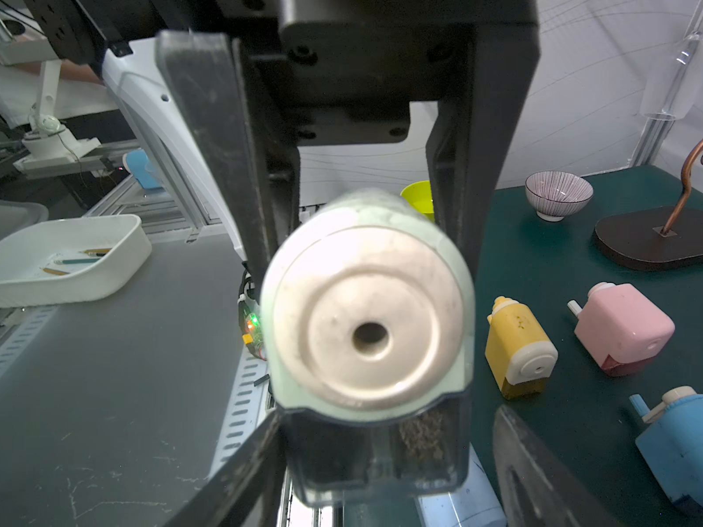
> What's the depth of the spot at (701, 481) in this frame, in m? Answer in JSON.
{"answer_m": 0.200}
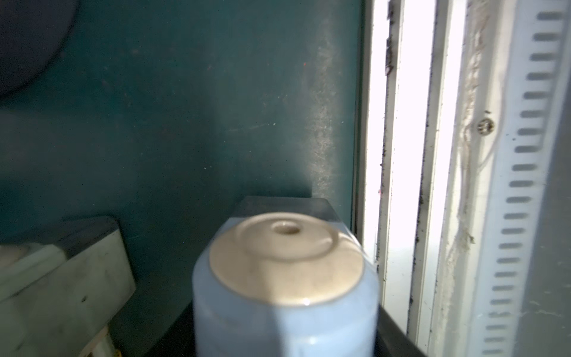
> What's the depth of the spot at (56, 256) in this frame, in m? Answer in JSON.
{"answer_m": 0.102}
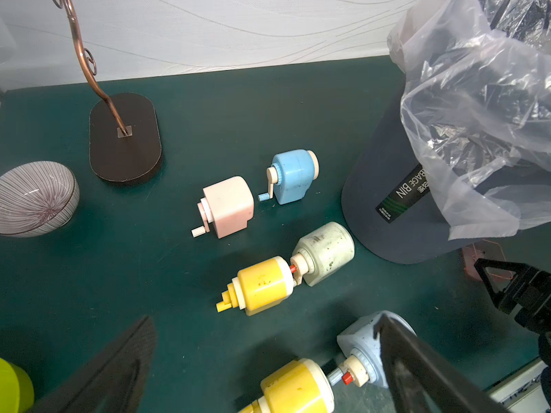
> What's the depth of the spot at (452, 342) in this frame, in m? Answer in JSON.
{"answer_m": 0.358}
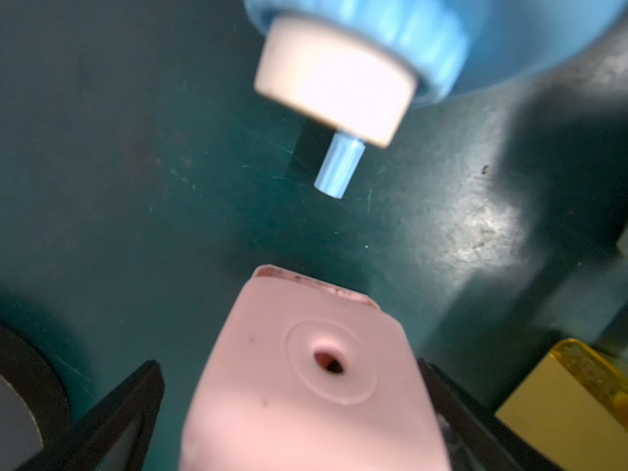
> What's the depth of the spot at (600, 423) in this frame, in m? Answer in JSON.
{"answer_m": 0.102}
